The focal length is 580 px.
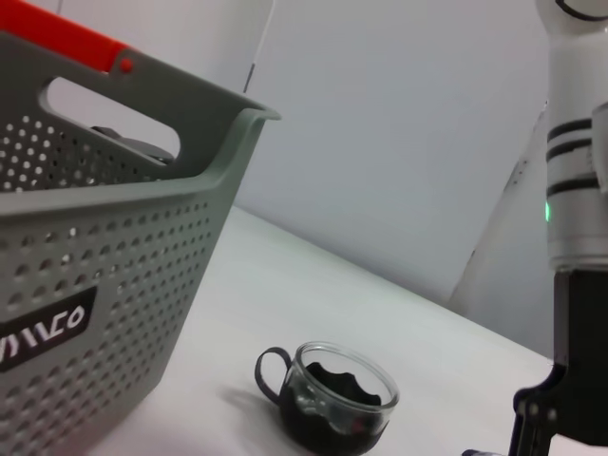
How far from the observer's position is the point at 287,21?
825 mm

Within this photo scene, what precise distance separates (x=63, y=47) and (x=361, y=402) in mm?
315

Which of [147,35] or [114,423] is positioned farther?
[147,35]

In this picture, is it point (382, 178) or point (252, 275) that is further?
point (382, 178)

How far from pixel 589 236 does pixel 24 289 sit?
0.238 meters

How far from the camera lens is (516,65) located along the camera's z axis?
0.767m

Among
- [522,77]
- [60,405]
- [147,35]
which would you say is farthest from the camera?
[522,77]

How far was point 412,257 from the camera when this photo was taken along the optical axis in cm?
84.2

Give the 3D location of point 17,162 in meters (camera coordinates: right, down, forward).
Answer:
(-0.198, -0.049, 0.413)

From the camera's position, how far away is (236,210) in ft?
2.843

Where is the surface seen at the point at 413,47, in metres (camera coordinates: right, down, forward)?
(0.158, -0.251, 0.792)

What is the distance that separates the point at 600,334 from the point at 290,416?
7.77 inches

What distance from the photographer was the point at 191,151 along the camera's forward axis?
374mm

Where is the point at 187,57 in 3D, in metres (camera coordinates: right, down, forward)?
(-0.129, -0.205, 0.682)

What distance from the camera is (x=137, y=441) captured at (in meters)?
0.327

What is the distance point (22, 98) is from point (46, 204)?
0.905 ft

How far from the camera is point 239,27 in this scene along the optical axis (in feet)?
2.514

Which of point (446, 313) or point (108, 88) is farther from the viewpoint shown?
point (446, 313)

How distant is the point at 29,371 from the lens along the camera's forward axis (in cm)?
21.2

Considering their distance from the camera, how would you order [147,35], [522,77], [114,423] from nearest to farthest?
[114,423] → [147,35] → [522,77]

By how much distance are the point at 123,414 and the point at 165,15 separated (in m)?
0.439

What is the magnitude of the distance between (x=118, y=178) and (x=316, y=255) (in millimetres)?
437

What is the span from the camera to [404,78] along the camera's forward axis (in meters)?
0.802
